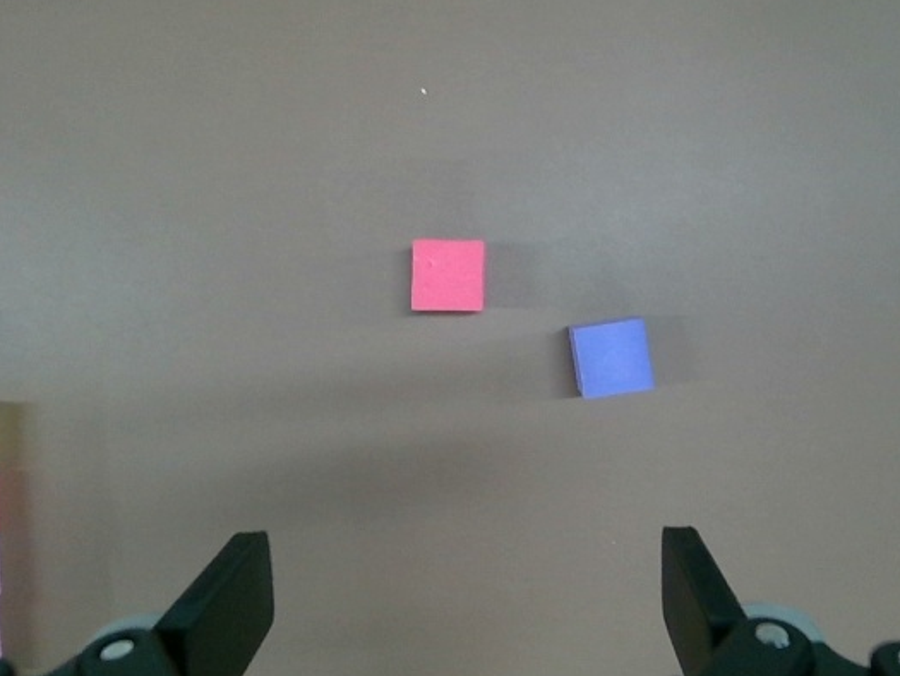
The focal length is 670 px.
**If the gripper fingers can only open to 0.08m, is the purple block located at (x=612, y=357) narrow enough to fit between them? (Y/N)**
Y

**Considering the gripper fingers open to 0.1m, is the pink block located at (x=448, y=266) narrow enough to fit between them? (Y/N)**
Y

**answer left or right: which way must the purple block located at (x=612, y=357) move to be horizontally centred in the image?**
left

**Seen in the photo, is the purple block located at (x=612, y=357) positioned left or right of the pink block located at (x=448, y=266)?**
right

